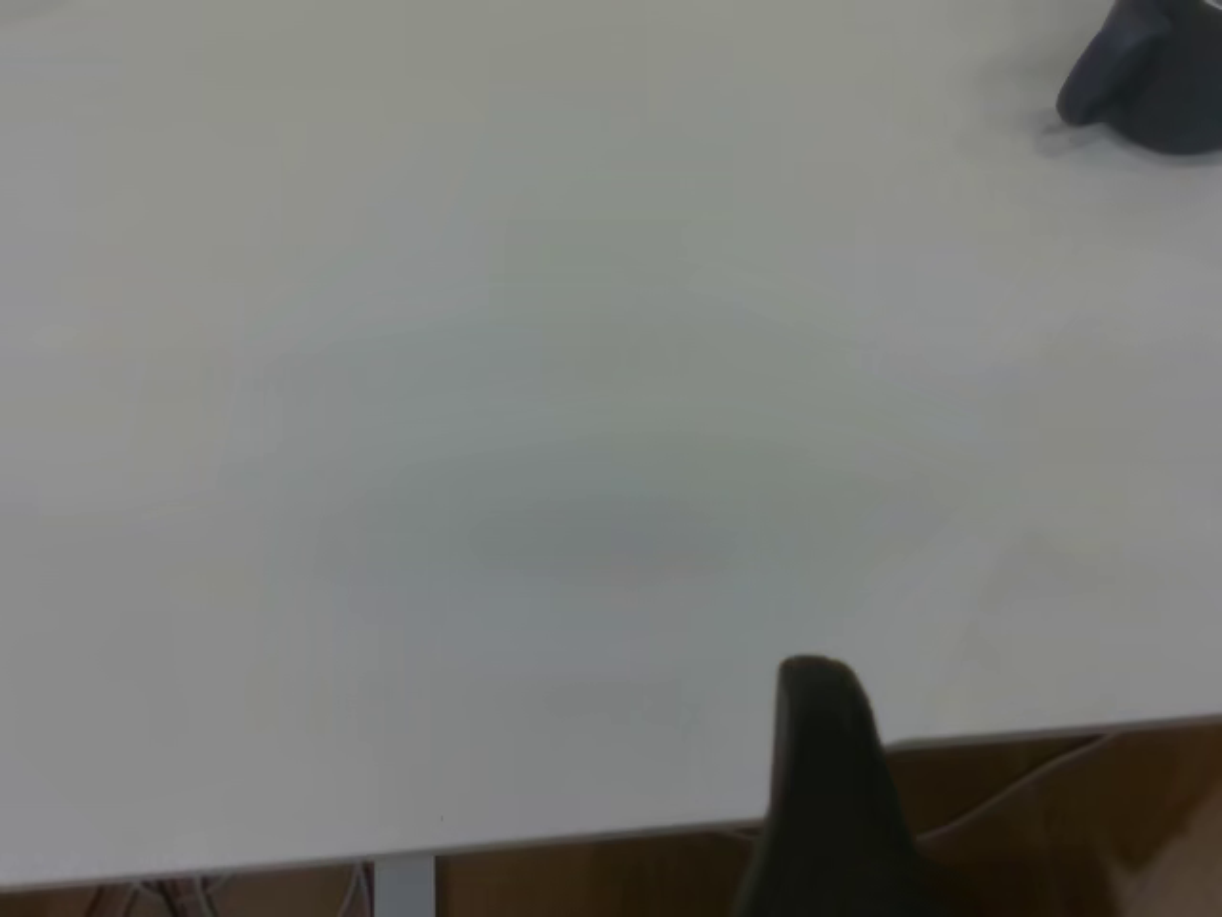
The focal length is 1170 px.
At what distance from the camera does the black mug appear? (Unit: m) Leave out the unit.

0.549

